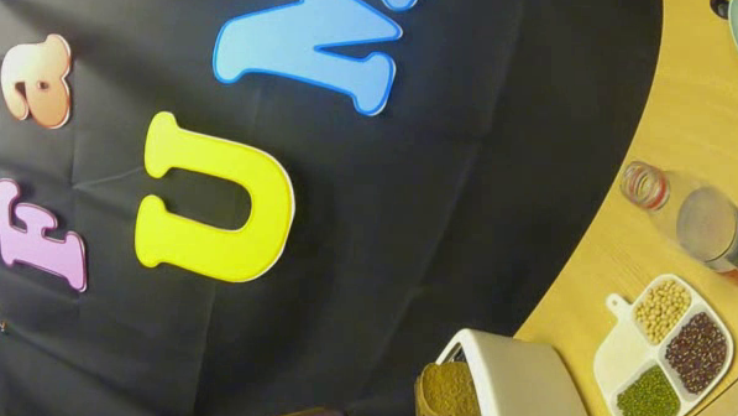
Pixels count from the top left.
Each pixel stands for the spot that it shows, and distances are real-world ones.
Straight-line distance, pixel (84, 295) to pixel (497, 295)?
Answer:
86.5 cm
Straight-line distance, pixel (350, 216) to pixel (365, 172)?
Answer:
8.7 cm
Straight-line distance, pixel (314, 385) to pixel (325, 364)?
Answer:
6.6 cm
At what distance from the camera does pixel (365, 172) appear?
Answer:
64.4 cm
Tell me the depth offset from pixel (113, 74) to pixel (325, 364).
Answer:
15.6 cm
Pixel (350, 216) is how far from the camera?
Answer:
66.6 cm
